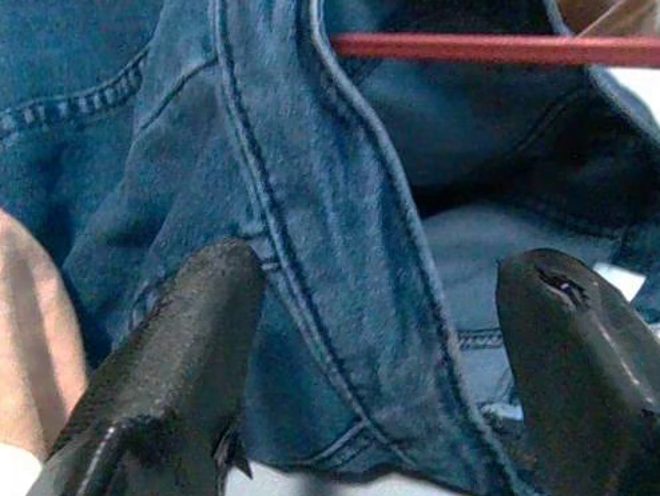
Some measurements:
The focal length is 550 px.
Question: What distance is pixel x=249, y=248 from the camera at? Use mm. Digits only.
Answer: 111

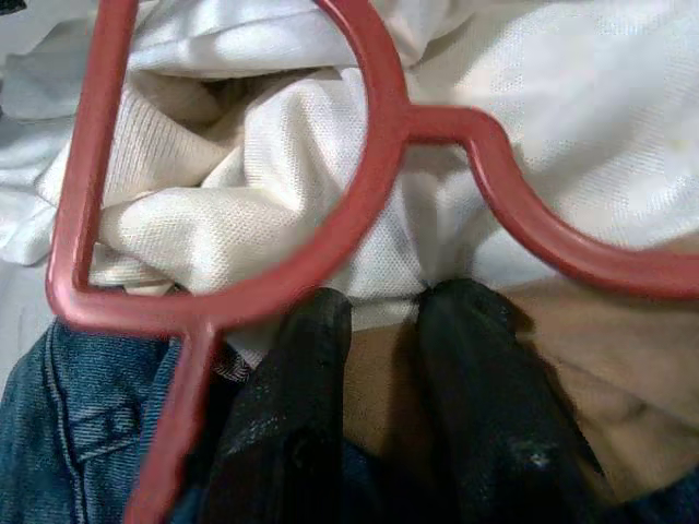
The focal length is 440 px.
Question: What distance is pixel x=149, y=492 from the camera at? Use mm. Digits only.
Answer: 76

